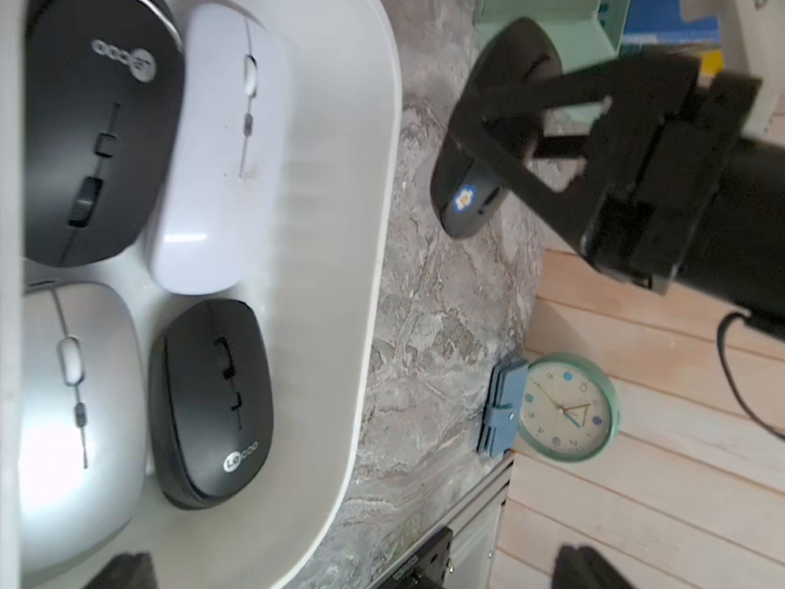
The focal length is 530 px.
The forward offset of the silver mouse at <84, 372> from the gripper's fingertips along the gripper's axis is 9 cm.
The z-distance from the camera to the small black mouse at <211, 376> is 23 cm.
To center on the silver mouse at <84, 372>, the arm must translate left.
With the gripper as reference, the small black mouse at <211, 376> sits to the left.
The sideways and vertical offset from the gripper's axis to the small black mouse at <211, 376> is 6 cm left and 6 cm down.
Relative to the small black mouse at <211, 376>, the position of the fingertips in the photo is lower.
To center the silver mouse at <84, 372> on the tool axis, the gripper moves 9 cm left and 3 cm down.
